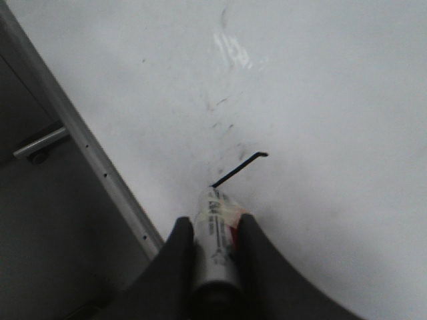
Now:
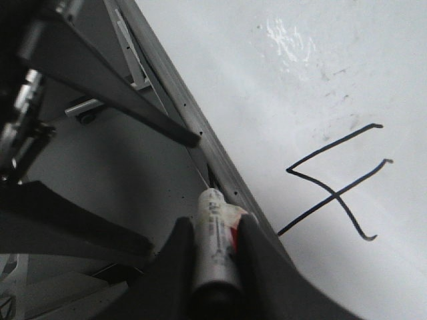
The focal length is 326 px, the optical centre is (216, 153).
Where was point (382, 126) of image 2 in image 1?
[267, 154]
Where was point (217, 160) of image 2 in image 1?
[124, 203]
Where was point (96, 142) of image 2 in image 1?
[50, 180]
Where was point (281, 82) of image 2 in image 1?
[172, 115]
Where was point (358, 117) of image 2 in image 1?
[244, 146]
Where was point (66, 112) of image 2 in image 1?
[15, 154]
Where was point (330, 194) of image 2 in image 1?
hidden
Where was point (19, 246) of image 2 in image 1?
moved
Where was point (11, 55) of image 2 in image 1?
moved
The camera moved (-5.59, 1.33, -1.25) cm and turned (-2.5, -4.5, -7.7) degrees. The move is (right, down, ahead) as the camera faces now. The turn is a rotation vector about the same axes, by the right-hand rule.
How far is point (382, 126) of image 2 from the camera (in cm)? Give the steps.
Match in image 1: (267, 154)
Lens distortion: small
With the camera's turn undone = (267, 154) rotated by (2.5, 4.5, 7.7) degrees = (294, 148)
Disparity in x = 294 - 382 = -88 px
Pixels from centre = 294 - 216 = 78 px
Depth = (focal length · move right - pixels from centre · move ahead) / disparity = (326 · (-5.59) - 78 · (-1.25)) / (-88) = (-1822.34 - (-97.5)) / (-88) = -1724.84 / (-88) = 19.6 cm
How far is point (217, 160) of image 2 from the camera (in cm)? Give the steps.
Match in image 1: (124, 203)
Lens distortion: small
With the camera's turn undone = (124, 203) rotated by (2.5, 4.5, 7.7) degrees = (147, 177)
Disparity in x = 147 - 217 = -70 px
Pixels from centre = 147 - 216 = -69 px
Depth = (focal length · move right - pixels from centre · move ahead) / disparity = (326 · (-5.59) - (-69) · (-1.25)) / (-70) = (-1822.34 - 86.25) / (-70) = -1908.59 / (-70) = 27.3 cm
